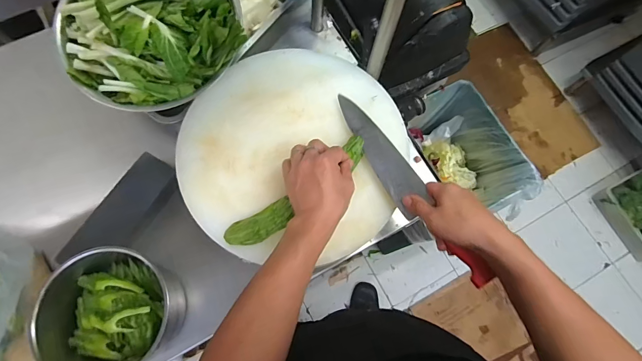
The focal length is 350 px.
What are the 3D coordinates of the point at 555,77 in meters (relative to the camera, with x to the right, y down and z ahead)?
(1.269, -0.555, 1.902)

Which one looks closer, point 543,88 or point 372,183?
point 372,183

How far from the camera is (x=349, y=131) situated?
0.561m

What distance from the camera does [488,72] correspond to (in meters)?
1.751

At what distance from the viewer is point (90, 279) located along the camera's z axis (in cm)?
52.1

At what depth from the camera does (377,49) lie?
0.552m

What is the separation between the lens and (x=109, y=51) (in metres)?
0.563

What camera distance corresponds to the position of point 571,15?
4.844ft

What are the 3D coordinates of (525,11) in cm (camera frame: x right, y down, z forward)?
(104.8, -87.1, 180.8)

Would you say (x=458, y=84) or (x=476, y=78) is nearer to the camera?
(x=458, y=84)

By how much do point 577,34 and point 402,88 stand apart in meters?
1.401

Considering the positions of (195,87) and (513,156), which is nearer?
(195,87)

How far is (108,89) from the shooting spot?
1.940 ft

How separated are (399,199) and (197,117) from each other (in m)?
0.339

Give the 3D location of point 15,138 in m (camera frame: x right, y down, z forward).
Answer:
(-0.588, -0.081, 0.677)

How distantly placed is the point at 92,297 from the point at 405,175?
0.506m

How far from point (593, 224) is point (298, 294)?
168.6 cm

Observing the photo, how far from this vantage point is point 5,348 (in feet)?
1.738

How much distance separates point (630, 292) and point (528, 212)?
0.522 metres

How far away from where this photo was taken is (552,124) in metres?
1.677

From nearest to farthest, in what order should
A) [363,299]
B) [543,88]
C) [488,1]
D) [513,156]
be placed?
1. [513,156]
2. [363,299]
3. [543,88]
4. [488,1]

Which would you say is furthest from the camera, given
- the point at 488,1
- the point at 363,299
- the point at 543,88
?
the point at 488,1

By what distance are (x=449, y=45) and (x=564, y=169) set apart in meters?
1.142
